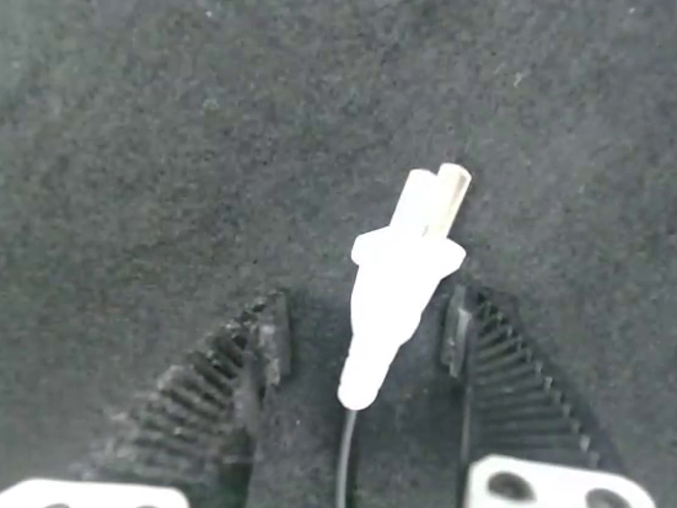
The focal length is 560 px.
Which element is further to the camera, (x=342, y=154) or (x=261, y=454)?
(x=261, y=454)

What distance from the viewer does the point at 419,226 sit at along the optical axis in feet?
0.36

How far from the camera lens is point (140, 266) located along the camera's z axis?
0.12 meters

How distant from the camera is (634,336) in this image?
125mm

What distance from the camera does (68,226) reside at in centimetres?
11.5

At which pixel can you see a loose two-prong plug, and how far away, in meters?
[402, 272], 0.107 meters

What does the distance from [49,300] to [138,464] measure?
0.06 meters

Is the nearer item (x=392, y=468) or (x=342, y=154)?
(x=342, y=154)

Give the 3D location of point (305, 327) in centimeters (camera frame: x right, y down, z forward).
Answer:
(-0.7, 1.6, 12.3)

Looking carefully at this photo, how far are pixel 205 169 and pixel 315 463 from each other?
7.3 cm

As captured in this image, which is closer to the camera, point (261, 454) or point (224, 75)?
point (224, 75)

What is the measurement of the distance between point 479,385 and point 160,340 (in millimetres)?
69

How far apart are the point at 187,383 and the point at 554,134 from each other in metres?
0.08

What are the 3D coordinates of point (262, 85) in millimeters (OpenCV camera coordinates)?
(-15, -33, 107)

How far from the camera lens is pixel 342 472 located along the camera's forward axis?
0.13 metres

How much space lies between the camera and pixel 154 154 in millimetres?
111

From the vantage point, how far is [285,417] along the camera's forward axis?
130mm

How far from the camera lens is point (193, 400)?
3.65 inches
